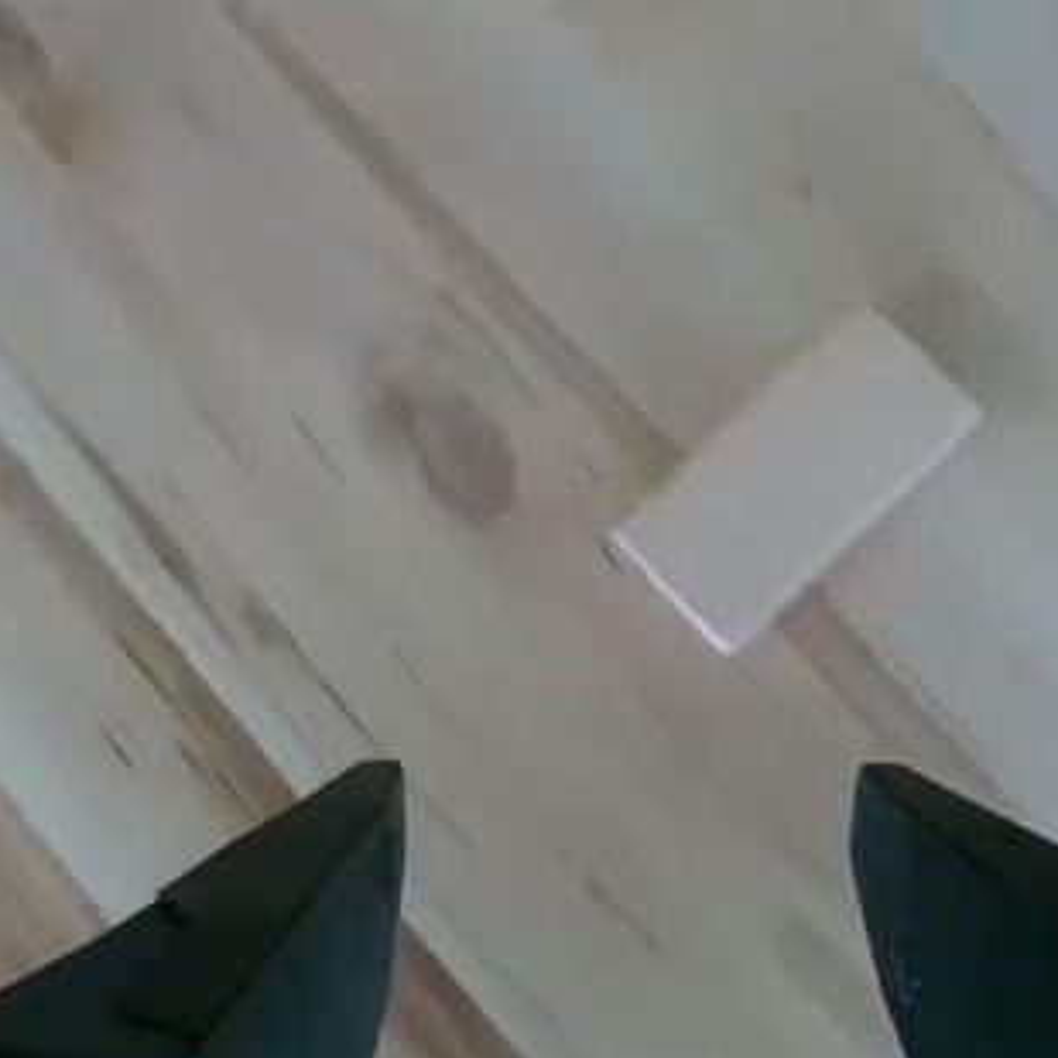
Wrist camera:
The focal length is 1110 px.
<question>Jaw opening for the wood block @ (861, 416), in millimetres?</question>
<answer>30 millimetres</answer>
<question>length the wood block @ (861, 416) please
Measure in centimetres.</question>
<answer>6.1 centimetres</answer>
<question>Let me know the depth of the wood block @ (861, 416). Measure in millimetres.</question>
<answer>192 millimetres</answer>
